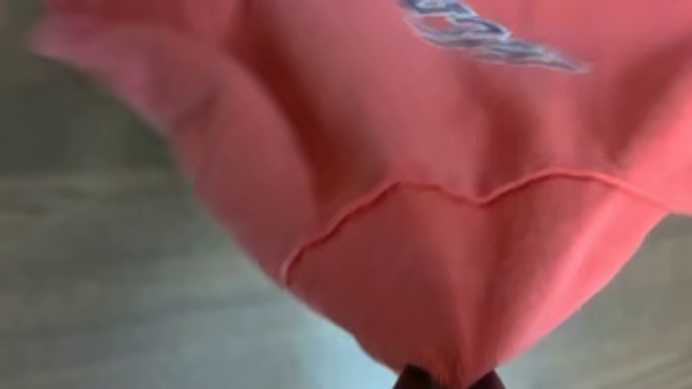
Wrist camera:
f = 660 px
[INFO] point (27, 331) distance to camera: 33.0 cm.
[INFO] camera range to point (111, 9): 27.9 cm.
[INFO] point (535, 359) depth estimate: 36.7 cm.
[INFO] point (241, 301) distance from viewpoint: 33.5 cm.
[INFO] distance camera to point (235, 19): 27.3 cm.
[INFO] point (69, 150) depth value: 30.3 cm.
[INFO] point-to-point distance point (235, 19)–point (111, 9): 5.0 cm.
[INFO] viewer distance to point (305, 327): 34.5 cm.
